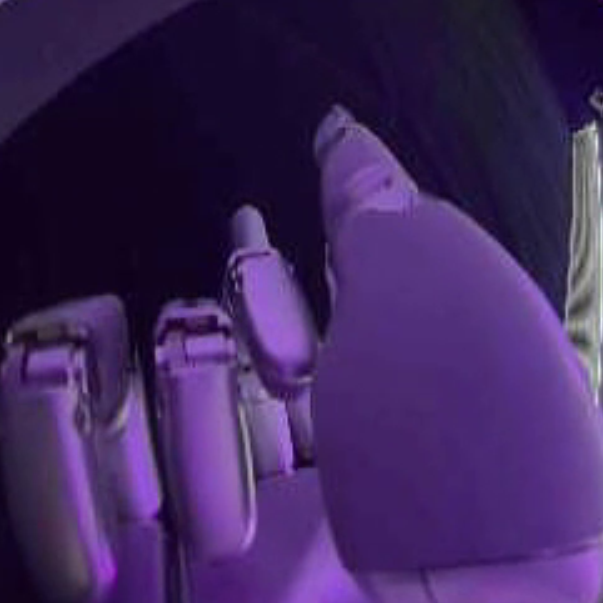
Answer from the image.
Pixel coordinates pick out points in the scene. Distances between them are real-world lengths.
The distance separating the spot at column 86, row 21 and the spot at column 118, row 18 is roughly 3.7 cm.
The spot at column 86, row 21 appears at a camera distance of 18.8 cm.
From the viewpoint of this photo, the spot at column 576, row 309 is 167.5 cm away.
